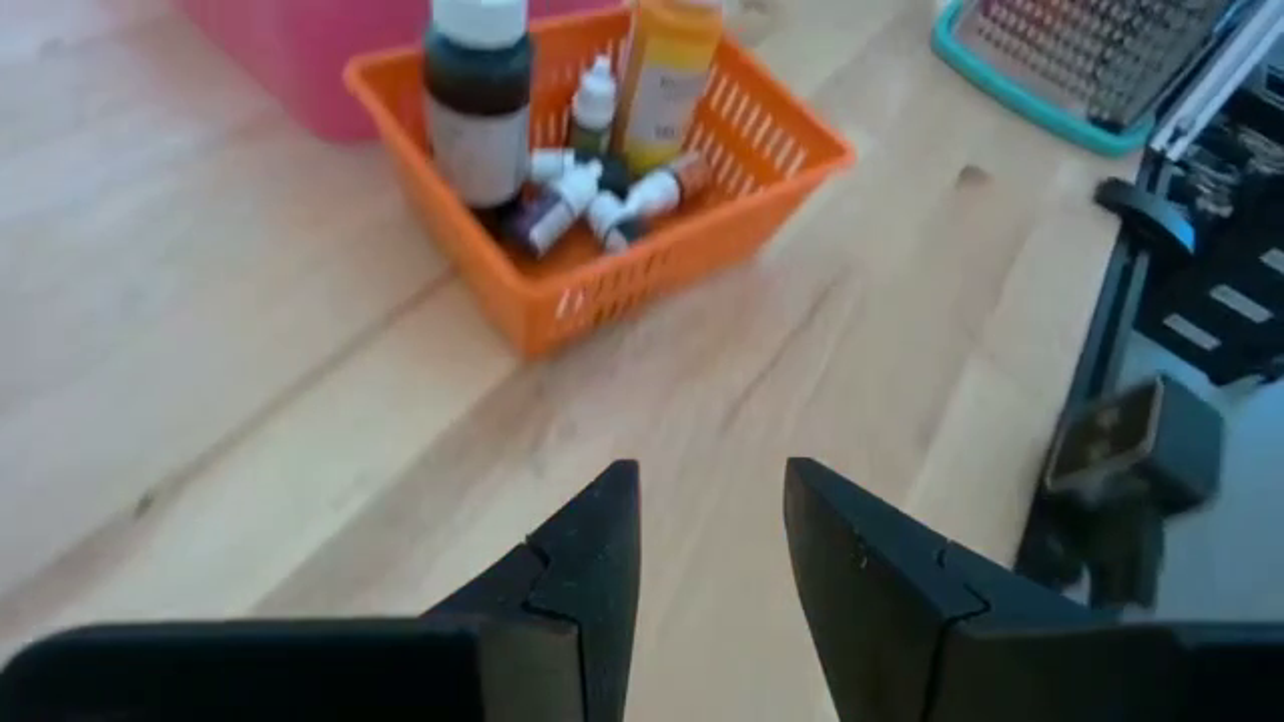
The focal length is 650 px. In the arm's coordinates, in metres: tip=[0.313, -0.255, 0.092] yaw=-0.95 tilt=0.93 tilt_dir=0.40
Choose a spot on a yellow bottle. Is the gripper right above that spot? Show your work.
Yellow bottle: pixel (671, 57)
Going straight down, the gripper lands at: (589, 603)
Error right in the image ≈ 0.010 m
Error up in the image ≈ 0.183 m
Image right, in the arm's axes = (cos(yaw), sin(yaw)) = (cos(-0.95), sin(-0.95)) = (0.582, -0.813)
Image up, in the arm's axes = (-sin(yaw), cos(yaw)) = (0.813, 0.582)
Move = error right * image right + error up * image up = 0.010 * (0.582, -0.813) + 0.183 * (0.813, 0.582) = (0.155, 0.098) m
Target = tip + move = (0.313, -0.255) + (0.155, 0.098) = (0.468, -0.157) m
Length of the move = sqrt(0.155^2 + 0.098^2) = 0.183 m
Lined up (within 0.02 m)? 0.183 >= 0.02, so no
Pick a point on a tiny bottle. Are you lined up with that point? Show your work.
Tiny bottle: pixel (546, 217)
Going straight down, the gripper lands at: (589, 603)
Error right in the image ≈ -0.026 m
Error up in the image ≈ 0.135 m
Image right, in the arm's axes = (cos(yaw), sin(yaw)) = (cos(-0.95), sin(-0.95)) = (0.582, -0.813)
Image up, in the arm's axes = (-sin(yaw), cos(yaw)) = (0.813, 0.582)
Move = error right * image right + error up * image up = -0.026 * (0.582, -0.813) + 0.135 * (0.813, 0.582) = (0.095, 0.100) m
Target = tip + move = (0.313, -0.255) + (0.095, 0.100) = (0.408, -0.155) m
Length of the move = sqrt(0.095^2 + 0.100^2) = 0.138 m
Lined up (within 0.02 m)? 0.138 >= 0.02, so no
